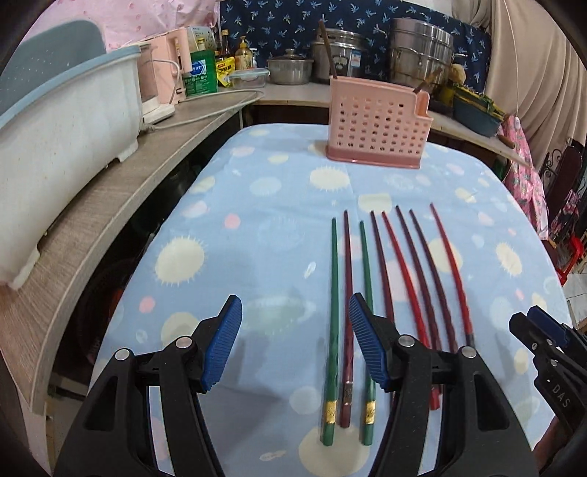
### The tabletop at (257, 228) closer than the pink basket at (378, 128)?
Yes.

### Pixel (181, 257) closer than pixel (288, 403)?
No.

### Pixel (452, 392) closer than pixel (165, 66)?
Yes.

